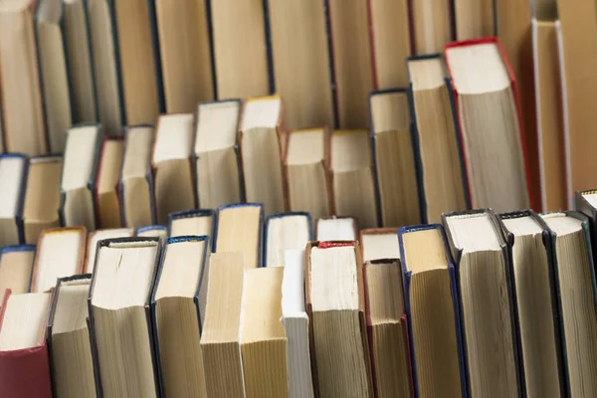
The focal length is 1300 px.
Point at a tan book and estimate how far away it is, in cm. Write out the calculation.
Position in the image: (437, 139)
Edges: (425, 56), (441, 219)
Size in pixels = √((441 - 425)² + (219 - 56)²) = 164 px
Physical size ≈ 14.0 cm
Distance = focal length · physical size / size in pixels = 1300 · 14.0 / 164 = 111.0 cm
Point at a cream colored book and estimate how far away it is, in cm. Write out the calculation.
Position in the image: (394, 158)
Edges: (387, 92), (401, 226)
Size in pixels = √((401 - 387)² + (226 - 92)²) = 135 px
Physical size ≈ 11.8 cm
Distance = focal length · physical size / size in pixels = 1300 · 11.8 / 135 = 113.6 cm
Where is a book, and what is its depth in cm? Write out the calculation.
Position in the image: (549, 116)
Edges: (543, 21), (555, 210)
Size in pixels = √((555 - 543)² + (210 - 21)²) = 189 px
Physical size ≈ 16.9 cm
Distance = focal length · physical size / size in pixels = 1300 · 16.9 / 189 = 116.2 cm
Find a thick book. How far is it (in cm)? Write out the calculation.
Position in the image: (489, 124)
Edges: (475, 39), (506, 210)
Size in pixels = √((506 - 475)² + (210 - 39)²) = 174 px
Physical size ≈ 14.7 cm
Distance = focal length · physical size / size in pixels = 1300 · 14.7 / 174 = 109.8 cm
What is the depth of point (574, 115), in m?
1.160
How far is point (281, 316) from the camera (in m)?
0.937
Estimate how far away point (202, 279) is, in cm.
96.0
